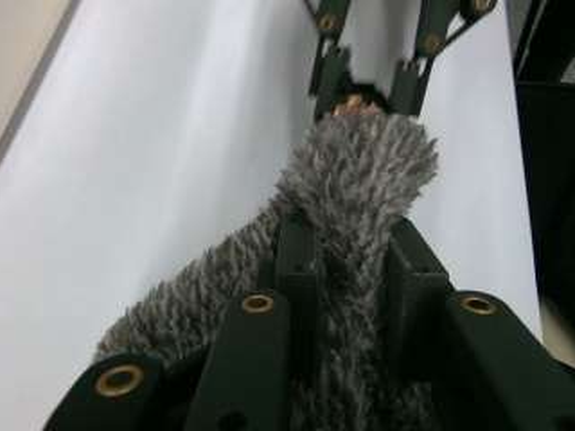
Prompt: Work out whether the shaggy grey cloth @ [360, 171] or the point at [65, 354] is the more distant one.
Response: point at [65, 354]

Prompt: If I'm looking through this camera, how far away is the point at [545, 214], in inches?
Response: 11.0

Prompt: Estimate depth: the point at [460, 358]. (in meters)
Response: 0.062

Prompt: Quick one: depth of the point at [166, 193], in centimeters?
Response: 21.4

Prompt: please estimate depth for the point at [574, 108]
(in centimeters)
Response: 30.9

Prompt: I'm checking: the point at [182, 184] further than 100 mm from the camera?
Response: yes

